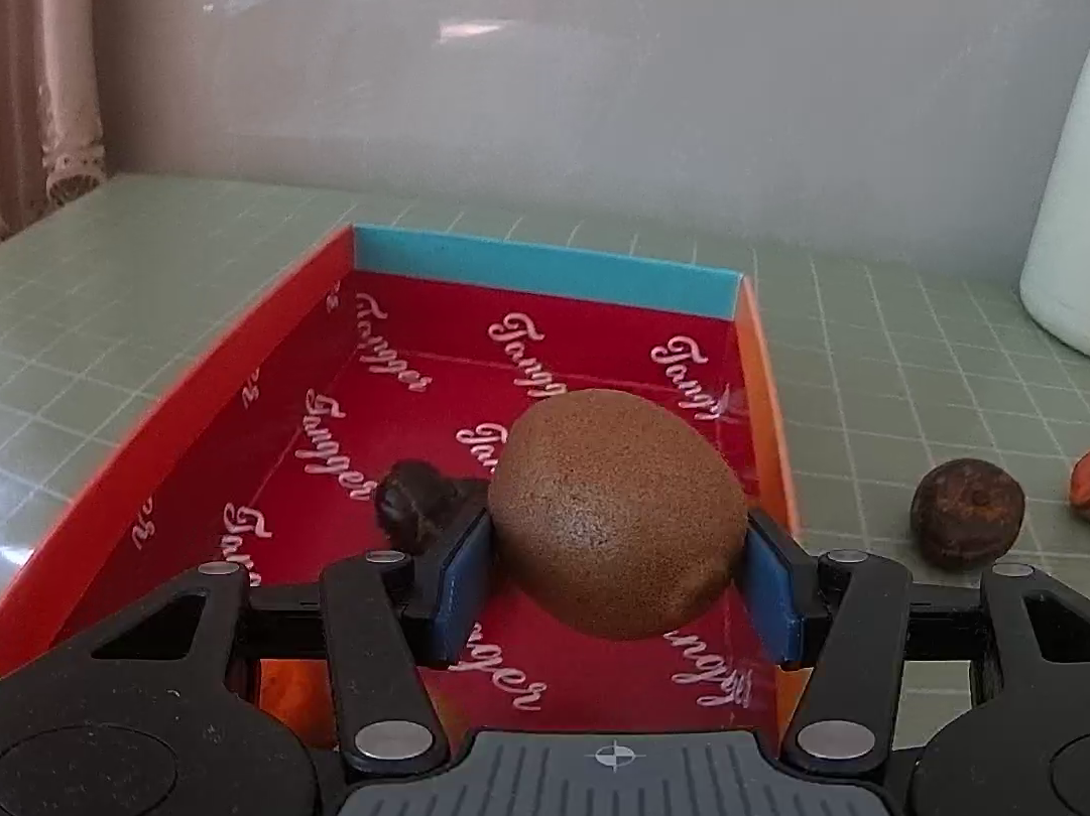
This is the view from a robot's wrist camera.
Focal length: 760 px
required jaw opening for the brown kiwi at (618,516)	5 cm
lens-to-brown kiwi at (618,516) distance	12 cm
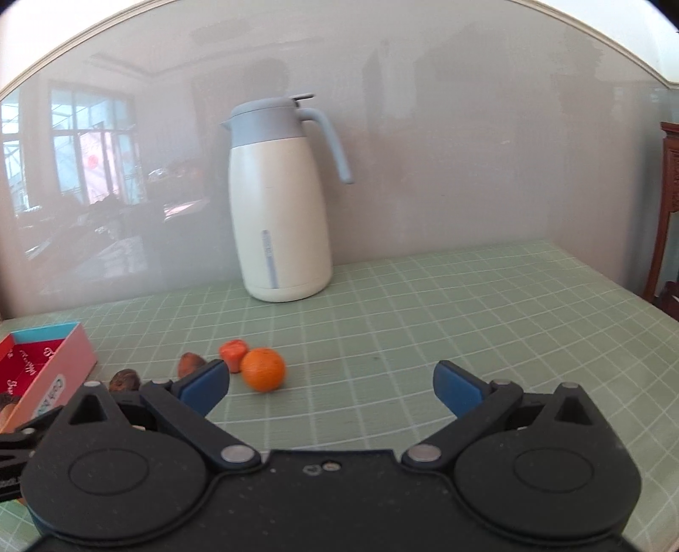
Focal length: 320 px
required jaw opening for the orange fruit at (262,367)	4 cm
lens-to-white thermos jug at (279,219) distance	38 cm
